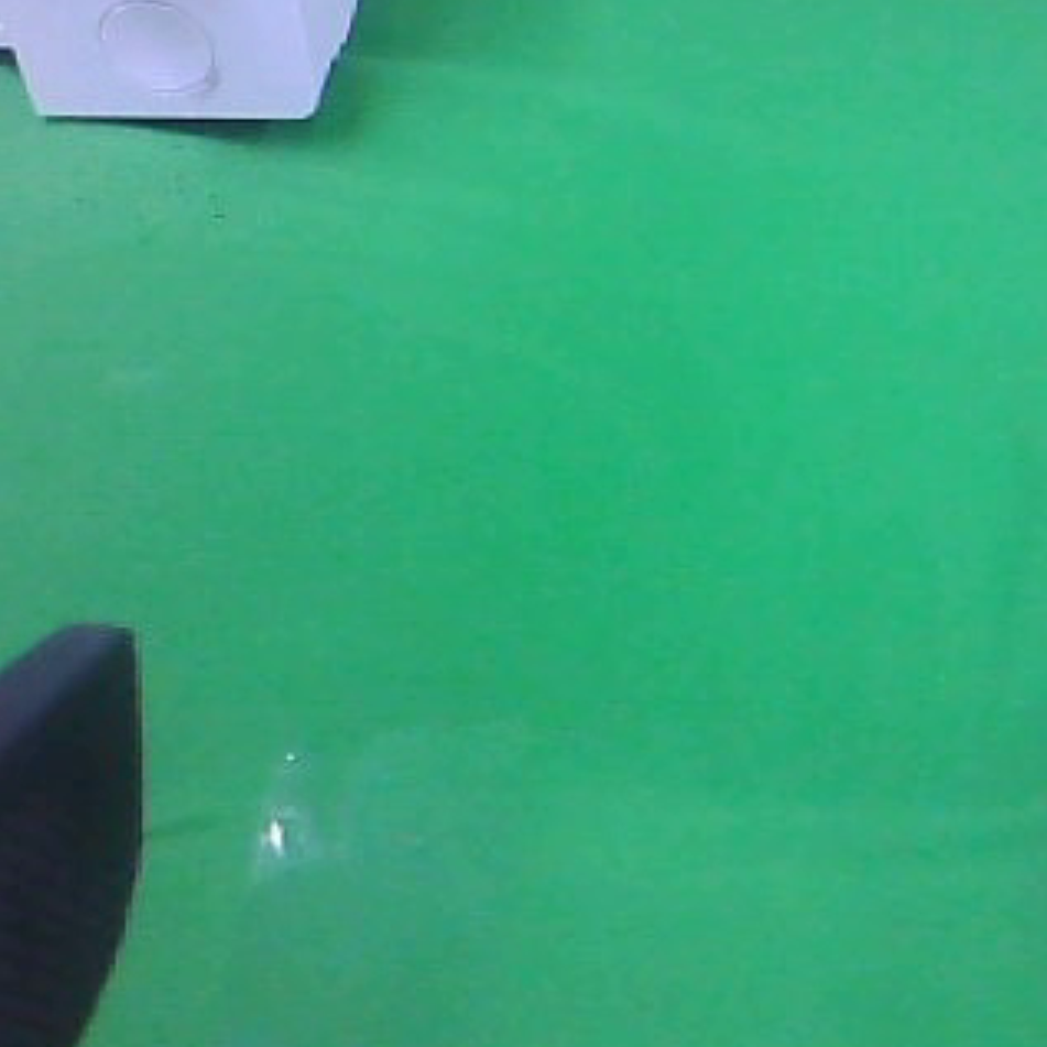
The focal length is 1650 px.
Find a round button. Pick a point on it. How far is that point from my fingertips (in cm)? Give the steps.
Where the fingertips would meet: at (631, 751), depth ≈ 12.0 cm
Round button: at (153, 44), depth ≈ 50.6 cm
Ahead = object depth − fingertip depth = 50.6 − 12.0 = 38.6 cm
Right of the fingertips ≈ -14.5 cm
Down from the fingertips ≈ -11.6 cm
Total distance = √(ahead² + right² + down²) = √(38.6² + (-14.5)² + (-11.6)²) = 42.8 cm
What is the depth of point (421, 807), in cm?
39.1
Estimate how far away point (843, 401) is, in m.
0.47
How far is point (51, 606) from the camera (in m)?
0.43
